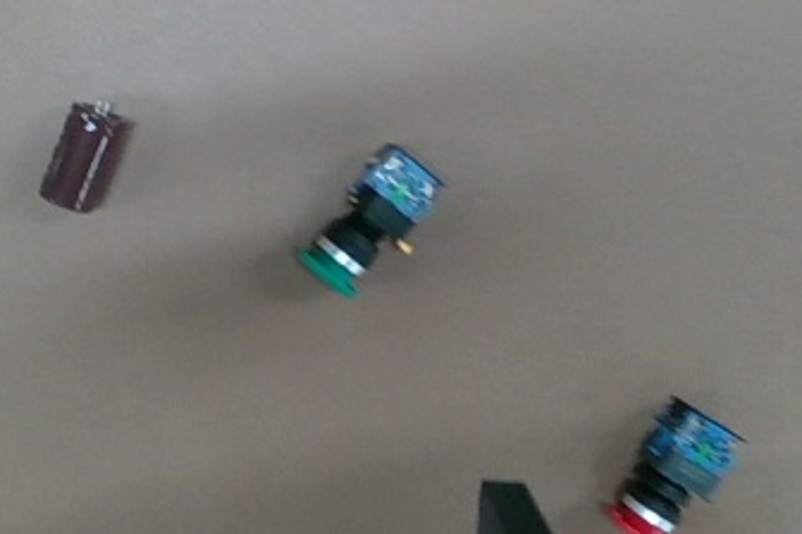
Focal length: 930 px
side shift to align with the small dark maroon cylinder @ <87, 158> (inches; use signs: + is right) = -3.2
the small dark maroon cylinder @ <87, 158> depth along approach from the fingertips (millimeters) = 309
